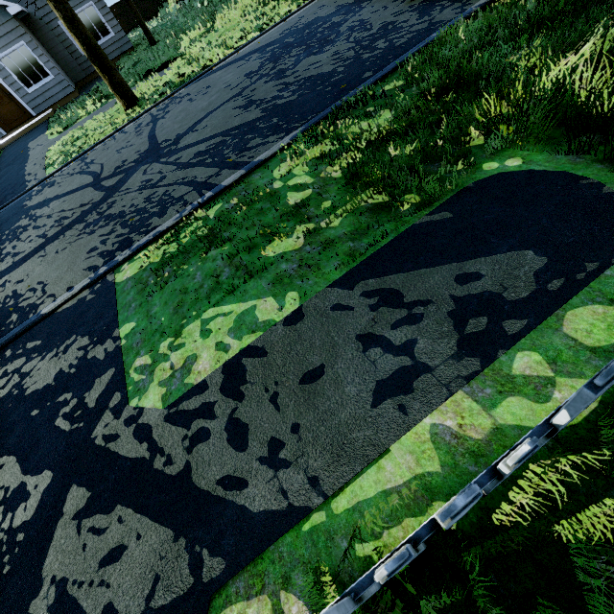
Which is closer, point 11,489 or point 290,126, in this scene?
point 11,489

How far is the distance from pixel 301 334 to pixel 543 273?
1.69 metres

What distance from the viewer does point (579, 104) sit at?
275 centimetres

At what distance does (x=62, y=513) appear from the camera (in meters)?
2.22

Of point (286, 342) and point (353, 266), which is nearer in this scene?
point (286, 342)

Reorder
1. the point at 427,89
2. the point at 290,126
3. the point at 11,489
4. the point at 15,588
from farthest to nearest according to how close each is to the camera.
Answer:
1. the point at 290,126
2. the point at 427,89
3. the point at 11,489
4. the point at 15,588

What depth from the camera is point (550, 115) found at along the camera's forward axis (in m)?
2.80

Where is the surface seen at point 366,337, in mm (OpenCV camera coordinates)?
(417, 213, 2168)

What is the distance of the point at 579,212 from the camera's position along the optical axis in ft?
7.19

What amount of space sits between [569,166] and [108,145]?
1011 cm

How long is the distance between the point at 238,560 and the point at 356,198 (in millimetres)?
2946

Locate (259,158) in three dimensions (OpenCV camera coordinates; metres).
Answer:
(-0.73, -2.26, 4.69)

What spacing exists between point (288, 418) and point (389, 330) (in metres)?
0.91

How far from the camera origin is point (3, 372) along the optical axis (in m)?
3.74

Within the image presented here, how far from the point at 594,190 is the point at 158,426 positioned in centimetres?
369

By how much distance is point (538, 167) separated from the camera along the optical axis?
2562 millimetres

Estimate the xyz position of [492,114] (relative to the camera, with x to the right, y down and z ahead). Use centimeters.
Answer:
(187, -194, 309)

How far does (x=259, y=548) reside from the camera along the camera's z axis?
65.4 inches

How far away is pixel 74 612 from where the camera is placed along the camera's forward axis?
181 centimetres

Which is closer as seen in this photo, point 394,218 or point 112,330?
point 394,218

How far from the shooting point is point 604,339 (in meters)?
1.68

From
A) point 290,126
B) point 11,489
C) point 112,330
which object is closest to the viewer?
point 11,489

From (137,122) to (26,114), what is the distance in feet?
35.2
